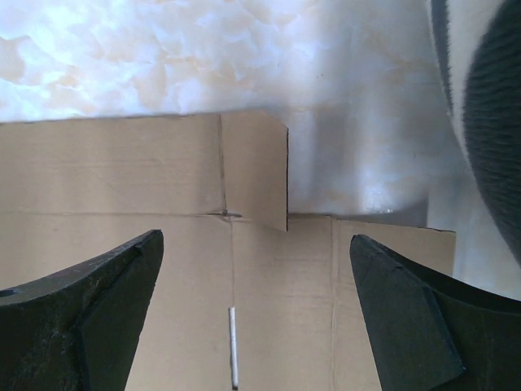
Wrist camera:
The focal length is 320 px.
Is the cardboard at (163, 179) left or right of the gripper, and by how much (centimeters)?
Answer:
left: 5.6 centimeters
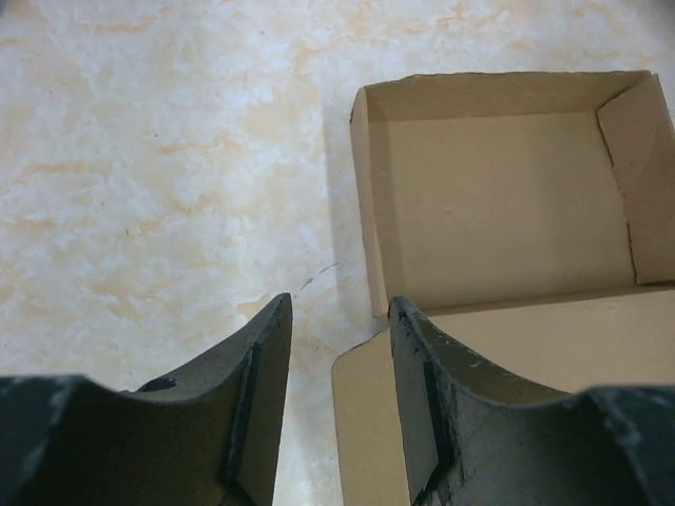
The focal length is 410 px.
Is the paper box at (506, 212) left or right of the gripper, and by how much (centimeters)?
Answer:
right: 14.9 centimeters
